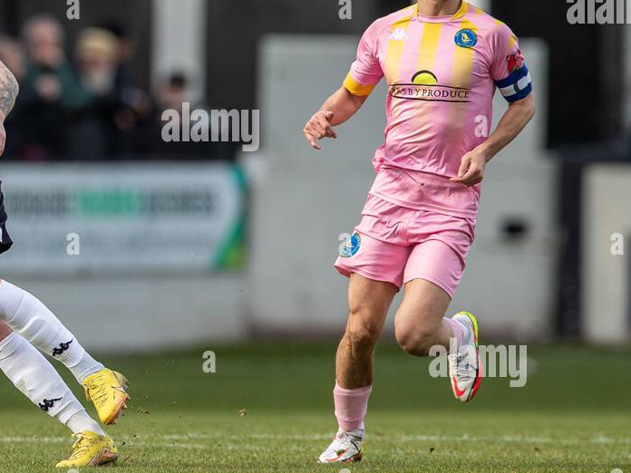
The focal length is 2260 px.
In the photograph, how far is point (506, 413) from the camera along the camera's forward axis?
53.4ft

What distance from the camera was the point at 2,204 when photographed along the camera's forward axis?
9.93 meters

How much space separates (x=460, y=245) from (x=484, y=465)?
107 centimetres

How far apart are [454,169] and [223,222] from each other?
453 inches

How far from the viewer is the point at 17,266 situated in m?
20.2

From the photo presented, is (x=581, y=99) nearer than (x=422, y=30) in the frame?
No

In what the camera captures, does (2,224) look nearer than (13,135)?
Yes

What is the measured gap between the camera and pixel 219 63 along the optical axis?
3165cm

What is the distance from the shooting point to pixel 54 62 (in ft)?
68.0

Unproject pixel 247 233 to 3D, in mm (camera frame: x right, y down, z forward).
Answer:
(-646, -30, 21627)

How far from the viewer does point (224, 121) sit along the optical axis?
22333mm

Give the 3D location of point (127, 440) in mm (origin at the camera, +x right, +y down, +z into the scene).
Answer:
(-956, 1039, 11480)

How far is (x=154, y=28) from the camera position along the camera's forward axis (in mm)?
30844

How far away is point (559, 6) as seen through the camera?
28993mm

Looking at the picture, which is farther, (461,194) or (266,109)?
(266,109)

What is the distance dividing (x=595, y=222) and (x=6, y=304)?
12917 mm

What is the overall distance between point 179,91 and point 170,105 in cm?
26

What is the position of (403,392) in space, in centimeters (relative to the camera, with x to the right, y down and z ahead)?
(71, 126, 1830)

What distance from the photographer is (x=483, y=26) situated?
32.7 feet

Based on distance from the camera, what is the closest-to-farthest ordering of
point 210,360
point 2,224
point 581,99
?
point 2,224, point 210,360, point 581,99

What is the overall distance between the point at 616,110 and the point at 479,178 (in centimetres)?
1677

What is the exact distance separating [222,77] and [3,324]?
2183 cm

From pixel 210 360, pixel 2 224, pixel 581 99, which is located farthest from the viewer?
pixel 581 99
